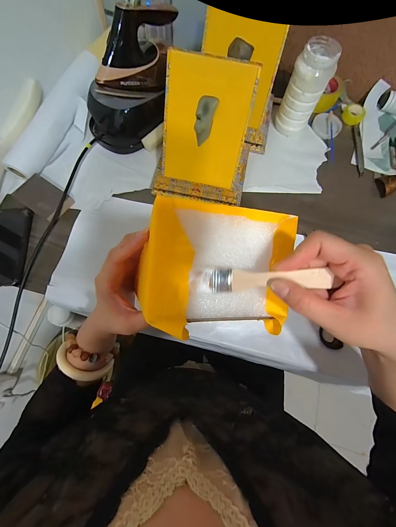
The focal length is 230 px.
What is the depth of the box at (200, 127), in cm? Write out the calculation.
Endpoints: (214, 56), (193, 199)
Actual span ≈ 27.2 cm
Span in the image = √((214 - 193)² + (199 - 56)²) = 145 px
Depth = focal length × actual span / span in the image = 230 × 27.2 / 145 = 43.1 cm
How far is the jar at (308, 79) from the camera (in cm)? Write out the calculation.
Endpoints: (331, 38), (279, 132)
Actual span ≈ 24.1 cm
Span in the image = √((331 - 279)² + (132 - 38)²) = 107 px
Depth = focal length × actual span / span in the image = 230 × 24.1 / 107 = 51.8 cm
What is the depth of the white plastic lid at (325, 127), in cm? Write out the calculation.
Endpoints: (311, 125), (342, 125)
Actual span ≈ 8.0 cm
Span in the image = 342 - 311 = 31 px
Depth = focal length × actual span / span in the image = 230 × 8.0 / 31 = 59.4 cm
